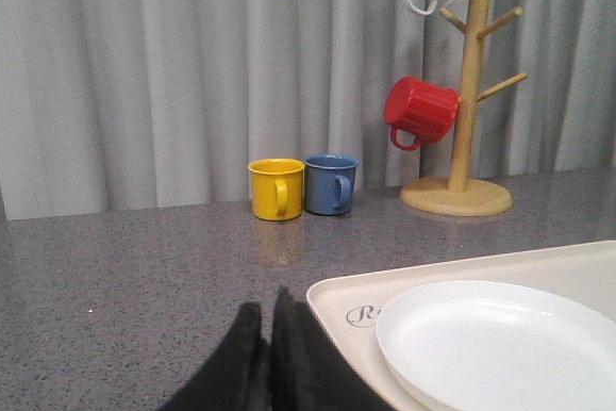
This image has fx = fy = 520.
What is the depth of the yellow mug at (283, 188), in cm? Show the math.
True span ≈ 6.7 cm
Endpoints: (252, 188), (302, 188)
Span in pixels = 302 - 252 = 50 px
Depth = focal length · true span / span in pixels = 520 · 6.7 / 50 = 69.7 cm
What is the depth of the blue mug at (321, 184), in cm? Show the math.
True span ≈ 6.9 cm
Endpoints: (304, 184), (353, 184)
Span in pixels = 353 - 304 = 49 px
Depth = focal length · true span / span in pixels = 520 · 6.9 / 49 = 73.2 cm
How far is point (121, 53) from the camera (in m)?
0.69
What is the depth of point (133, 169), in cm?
74.5
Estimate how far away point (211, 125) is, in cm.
74.7
